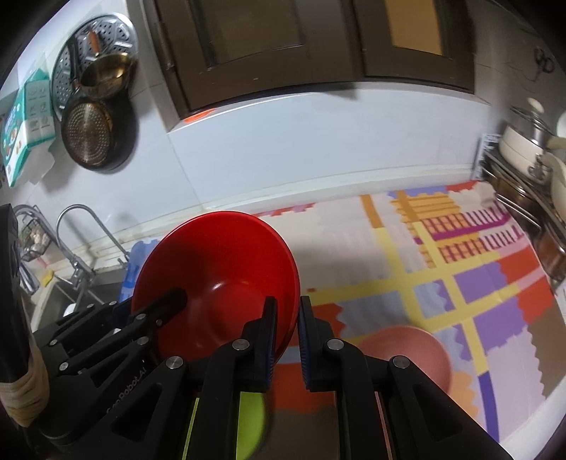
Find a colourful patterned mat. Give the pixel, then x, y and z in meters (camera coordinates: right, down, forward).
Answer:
(460, 269), at (0.309, 0.046, 0.296)

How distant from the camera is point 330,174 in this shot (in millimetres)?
442

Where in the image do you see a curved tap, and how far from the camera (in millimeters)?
[104,227], 372 millimeters

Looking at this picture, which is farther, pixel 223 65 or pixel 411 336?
pixel 223 65

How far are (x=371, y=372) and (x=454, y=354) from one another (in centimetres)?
27.5

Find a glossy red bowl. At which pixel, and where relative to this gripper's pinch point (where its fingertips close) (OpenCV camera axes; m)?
(219, 269), offset (-0.055, -0.016, 0.040)

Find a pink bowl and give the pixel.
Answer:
(414, 354)

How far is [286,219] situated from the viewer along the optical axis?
452mm

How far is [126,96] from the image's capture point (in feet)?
0.828

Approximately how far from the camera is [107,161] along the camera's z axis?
32.2 cm

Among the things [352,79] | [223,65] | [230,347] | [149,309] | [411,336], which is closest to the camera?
[230,347]

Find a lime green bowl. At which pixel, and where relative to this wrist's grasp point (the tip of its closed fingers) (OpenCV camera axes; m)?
(248, 421), offset (-0.048, 0.181, 0.069)

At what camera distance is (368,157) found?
0.415 metres

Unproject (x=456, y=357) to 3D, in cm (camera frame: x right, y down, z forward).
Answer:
(24.0, 16.0, 20.6)

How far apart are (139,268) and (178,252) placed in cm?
41.4

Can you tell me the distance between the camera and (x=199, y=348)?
0.479ft

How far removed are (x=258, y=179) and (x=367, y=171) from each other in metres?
0.236

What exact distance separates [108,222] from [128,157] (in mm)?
238

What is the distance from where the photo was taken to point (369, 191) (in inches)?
17.77

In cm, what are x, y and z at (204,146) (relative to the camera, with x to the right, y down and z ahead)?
(-16.0, -18.9, 37.4)

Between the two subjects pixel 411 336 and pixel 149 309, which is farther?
pixel 411 336

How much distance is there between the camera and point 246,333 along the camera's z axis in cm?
8.8
